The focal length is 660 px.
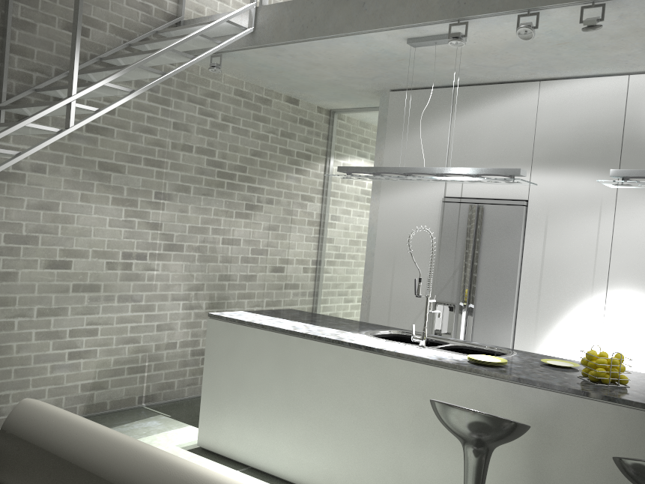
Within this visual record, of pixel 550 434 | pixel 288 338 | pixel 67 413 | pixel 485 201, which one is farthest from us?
pixel 485 201

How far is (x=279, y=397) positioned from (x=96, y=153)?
7.94 feet

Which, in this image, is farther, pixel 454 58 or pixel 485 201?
pixel 485 201

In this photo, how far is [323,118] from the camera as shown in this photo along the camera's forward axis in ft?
24.1

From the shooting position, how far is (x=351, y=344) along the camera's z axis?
3.96 m

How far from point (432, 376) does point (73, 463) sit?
1.86 meters

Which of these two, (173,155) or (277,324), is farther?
(173,155)

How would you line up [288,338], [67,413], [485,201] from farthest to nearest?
[485,201] → [288,338] → [67,413]

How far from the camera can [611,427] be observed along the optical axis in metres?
3.02

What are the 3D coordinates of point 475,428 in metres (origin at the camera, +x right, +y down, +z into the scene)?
(0.65, 0.79, 2.79)

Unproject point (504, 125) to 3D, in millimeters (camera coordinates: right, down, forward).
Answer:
(1495, -956, 5437)

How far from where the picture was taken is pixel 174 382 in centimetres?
598

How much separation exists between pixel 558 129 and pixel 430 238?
1.39m

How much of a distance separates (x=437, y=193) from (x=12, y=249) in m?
3.39

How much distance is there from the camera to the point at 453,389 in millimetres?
3531

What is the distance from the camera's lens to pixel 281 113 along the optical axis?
22.3 ft

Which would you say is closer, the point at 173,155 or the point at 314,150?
the point at 173,155

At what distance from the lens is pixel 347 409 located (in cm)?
395

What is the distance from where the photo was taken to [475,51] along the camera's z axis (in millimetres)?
4719

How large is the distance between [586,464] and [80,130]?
13.6 feet

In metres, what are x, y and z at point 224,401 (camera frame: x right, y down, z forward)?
(-0.68, 1.11, 4.61)

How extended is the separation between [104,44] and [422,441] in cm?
378

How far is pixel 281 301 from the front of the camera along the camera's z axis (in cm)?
701
